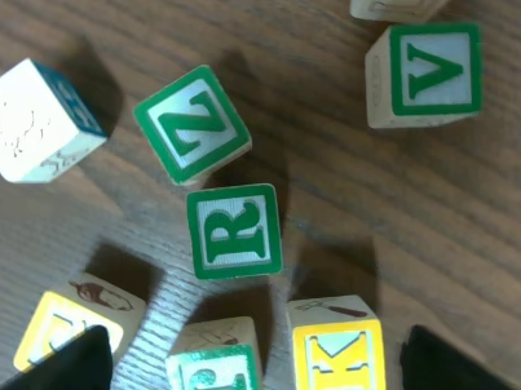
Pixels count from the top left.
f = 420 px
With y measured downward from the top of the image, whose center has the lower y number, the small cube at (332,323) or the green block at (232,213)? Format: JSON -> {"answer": "the green block"}
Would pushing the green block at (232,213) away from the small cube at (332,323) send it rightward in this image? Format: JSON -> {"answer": "no"}
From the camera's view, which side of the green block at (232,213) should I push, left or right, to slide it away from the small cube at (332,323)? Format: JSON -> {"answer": "right"}
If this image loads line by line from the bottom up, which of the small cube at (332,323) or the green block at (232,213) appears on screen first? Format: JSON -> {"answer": "the small cube"}
